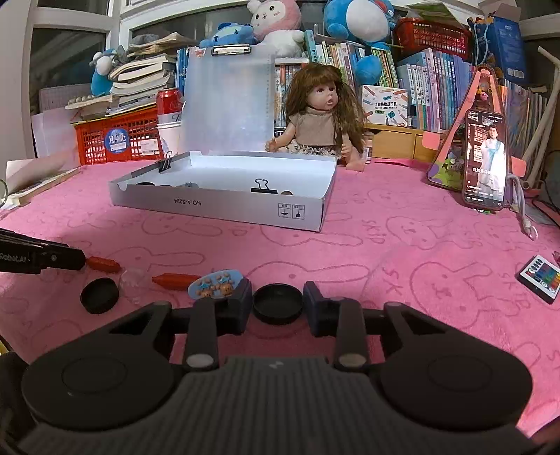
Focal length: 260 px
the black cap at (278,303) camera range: 149 mm
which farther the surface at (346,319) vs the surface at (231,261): the surface at (231,261)
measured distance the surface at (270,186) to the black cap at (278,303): 257 mm
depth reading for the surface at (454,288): 173 mm
